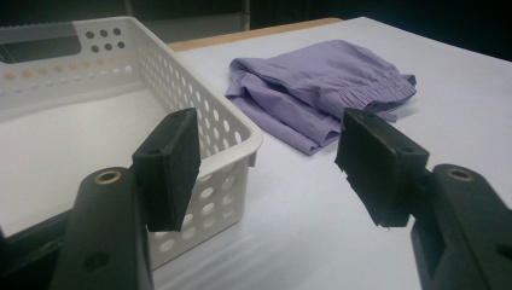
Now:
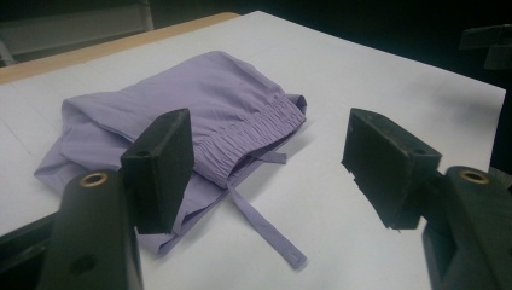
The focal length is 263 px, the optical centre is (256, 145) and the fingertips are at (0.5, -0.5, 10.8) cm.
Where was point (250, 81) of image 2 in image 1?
[369, 62]
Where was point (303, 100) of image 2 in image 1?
[414, 79]
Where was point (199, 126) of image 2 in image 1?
[337, 81]
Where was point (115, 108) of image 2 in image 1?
[272, 65]
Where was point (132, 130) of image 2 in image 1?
[287, 78]
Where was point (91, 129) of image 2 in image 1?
[255, 77]
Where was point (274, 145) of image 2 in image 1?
[389, 107]
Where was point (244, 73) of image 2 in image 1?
[363, 55]
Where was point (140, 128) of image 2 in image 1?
[293, 78]
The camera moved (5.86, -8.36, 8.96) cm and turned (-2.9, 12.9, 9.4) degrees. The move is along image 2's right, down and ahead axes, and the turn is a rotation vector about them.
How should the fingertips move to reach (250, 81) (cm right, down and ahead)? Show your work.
In image 1: (369, 62)
Lens distortion: small
Without the rotation = (369, 62) rotated by (2.9, -12.9, -9.4) degrees = (291, 41)
Parallax in x = 291 − 250 = 41 px
Pixels from centre = 291 − 256 = 35 px
Depth = (focal length × move right − pixels from centre × move ahead) ÷ parallax = (263 × 5.86 − 35 × 8.96) ÷ 41 = (1541.18 − 313.6) ÷ 41 = 1227.58 ÷ 41 = 29.9 cm
Right of the camera = (x − centre x) × depth ÷ focal length = (250 − 256) × 29.9 ÷ 263 = -0.7 cm
Down from the camera = (y − centre y) × depth ÷ focal length = (81 − 145) × 29.9 ÷ 263 = -7.3 cm
From the fingertips = (right, down, depth) − fingertips = (-0.7, -7.3, 29.9) − (0.5, -0.5, 10.8) = (-1.2, -6.8, 19.1) cm
Would closing now pinch that exact spot? no
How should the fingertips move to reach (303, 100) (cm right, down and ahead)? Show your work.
In image 1: (414, 79)
Lens distortion: small
Without the rotation = (414, 79) rotated by (2.9, -12.9, -9.4) degrees = (331, 53)
Parallax in y = 53 − 100 = -47 px
Pixels from centre = 53 − 145 = -92 px
Depth = (focal length × move down − pixels from centre × move ahead) ÷ parallax = (263 × (-8.36) − (-92) × 8.96) ÷ (-47) = (-2198.68 − (-824.32)) ÷ (-47) = -1374.36 ÷ (-47) = 29.2 cm
Right of the camera = (x − centre x) × depth ÷ focal length = (303 − 256) × 29.2 ÷ 263 = 5.2 cm
Down from the camera = (y − centre y) × depth ÷ focal length = (100 − 145) × 29.2 ÷ 263 = -5.0 cm
From the fingertips = (right, down, depth) − fingertips = (5.2, -5.0, 29.2) − (0.5, -0.5, 10.8) = (4.7, -4.5, 18.4) cm
Would closing now pinch that exact spot? no
